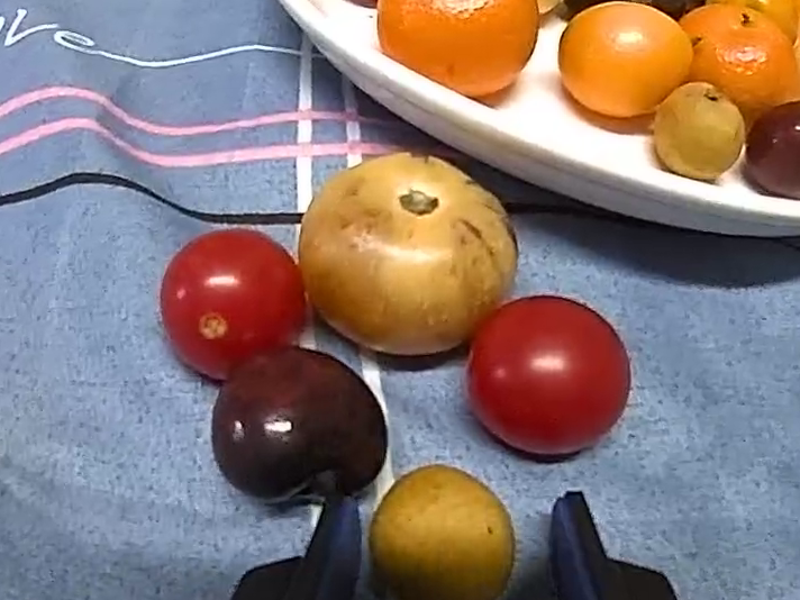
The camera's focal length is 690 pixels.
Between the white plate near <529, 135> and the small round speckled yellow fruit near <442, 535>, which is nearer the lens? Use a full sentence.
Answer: In the depth comparison of the small round speckled yellow fruit near <442, 535> and the white plate near <529, 135>, the closer one is the small round speckled yellow fruit.
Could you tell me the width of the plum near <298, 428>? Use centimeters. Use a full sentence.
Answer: A grasp on the plum near <298, 428> requires a jaw opening of about 3.0 centimeters.
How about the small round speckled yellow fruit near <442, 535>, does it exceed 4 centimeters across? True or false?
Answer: False.
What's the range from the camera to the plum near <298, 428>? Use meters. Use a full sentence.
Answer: The plum near <298, 428> has a depth from the camera of 0.113 meters.
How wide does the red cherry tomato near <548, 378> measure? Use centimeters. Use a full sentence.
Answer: The physical width of the red cherry tomato near <548, 378> comes out to 3.2 centimeters.
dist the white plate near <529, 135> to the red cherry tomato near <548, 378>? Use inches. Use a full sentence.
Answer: The actual distance between the white plate near <529, 135> and the red cherry tomato near <548, 378> is close to 2.1 inches.
